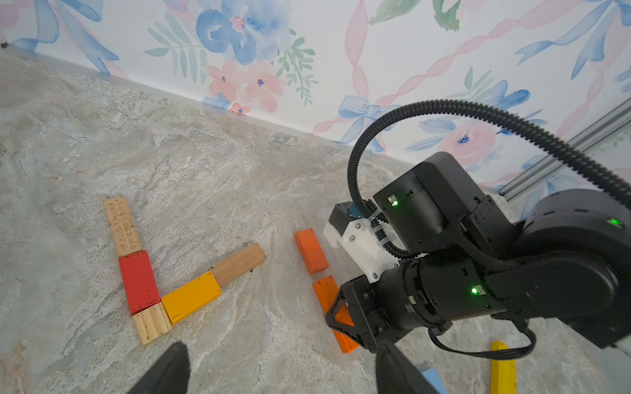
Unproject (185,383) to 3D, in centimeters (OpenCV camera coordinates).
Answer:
(-4.3, 5.8, 8.8)

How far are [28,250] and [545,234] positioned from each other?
1.466 ft

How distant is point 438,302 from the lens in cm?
25.2

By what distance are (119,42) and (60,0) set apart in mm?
84

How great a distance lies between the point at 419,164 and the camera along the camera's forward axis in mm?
233

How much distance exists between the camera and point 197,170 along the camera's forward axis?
0.409 metres

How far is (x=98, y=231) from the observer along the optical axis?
299mm

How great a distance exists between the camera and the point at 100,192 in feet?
1.062

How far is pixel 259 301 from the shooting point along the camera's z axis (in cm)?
34.6

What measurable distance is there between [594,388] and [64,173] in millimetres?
900

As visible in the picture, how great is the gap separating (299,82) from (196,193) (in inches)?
11.09

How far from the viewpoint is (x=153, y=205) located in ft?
1.141

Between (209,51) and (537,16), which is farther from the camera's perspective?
(537,16)

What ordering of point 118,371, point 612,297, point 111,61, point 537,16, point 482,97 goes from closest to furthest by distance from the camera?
point 612,297, point 118,371, point 111,61, point 537,16, point 482,97

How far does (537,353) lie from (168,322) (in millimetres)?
607

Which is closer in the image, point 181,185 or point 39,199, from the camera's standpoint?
point 39,199

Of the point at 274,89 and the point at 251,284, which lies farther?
the point at 274,89

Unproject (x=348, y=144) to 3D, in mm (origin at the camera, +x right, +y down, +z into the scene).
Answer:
(72, -114, 658)

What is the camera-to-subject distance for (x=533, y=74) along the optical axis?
1.945 feet

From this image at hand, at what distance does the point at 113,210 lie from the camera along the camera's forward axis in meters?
0.306

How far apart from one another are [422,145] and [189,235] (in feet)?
1.863

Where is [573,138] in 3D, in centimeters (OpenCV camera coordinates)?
(61.2, -13.3, 74.2)

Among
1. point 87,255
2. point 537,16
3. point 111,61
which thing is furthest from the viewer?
point 537,16
